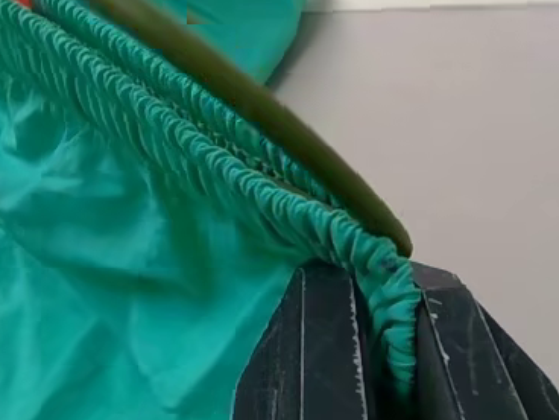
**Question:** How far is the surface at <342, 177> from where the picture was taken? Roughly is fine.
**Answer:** 8 centimetres

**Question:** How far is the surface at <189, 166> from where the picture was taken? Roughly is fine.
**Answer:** 9 centimetres

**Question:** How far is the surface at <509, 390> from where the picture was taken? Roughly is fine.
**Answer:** 6 centimetres

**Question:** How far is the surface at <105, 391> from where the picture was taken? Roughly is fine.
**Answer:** 20 centimetres

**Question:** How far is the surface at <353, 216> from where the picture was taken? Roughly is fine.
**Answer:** 8 centimetres

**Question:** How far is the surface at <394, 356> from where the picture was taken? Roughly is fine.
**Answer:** 7 centimetres

